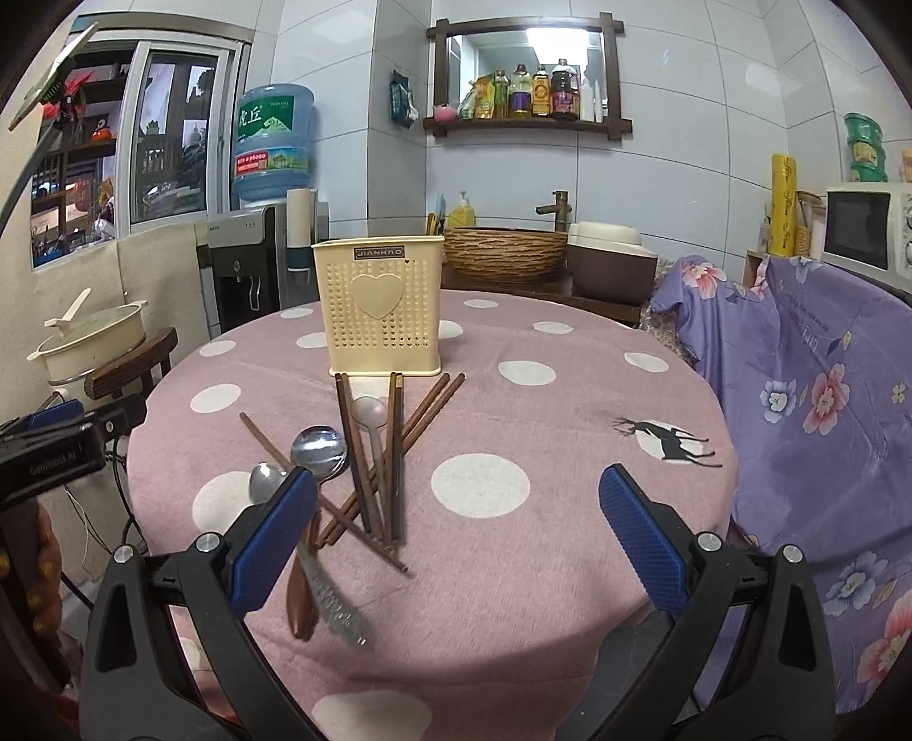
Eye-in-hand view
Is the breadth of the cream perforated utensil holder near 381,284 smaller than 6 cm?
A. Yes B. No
B.
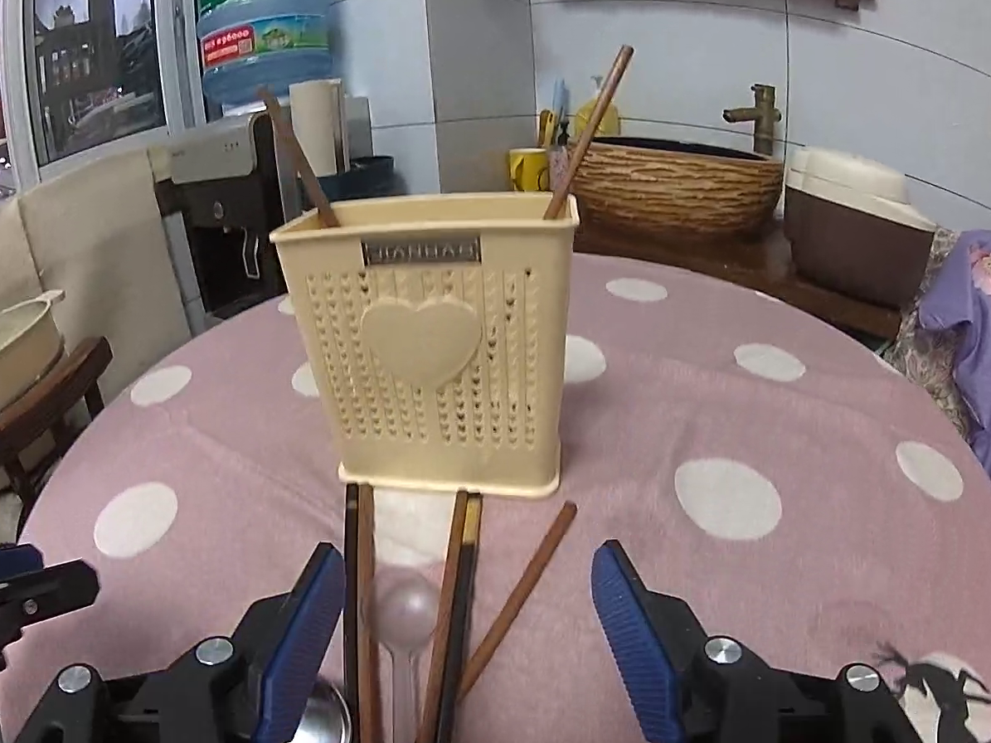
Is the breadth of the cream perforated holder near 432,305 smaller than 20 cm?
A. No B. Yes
B.
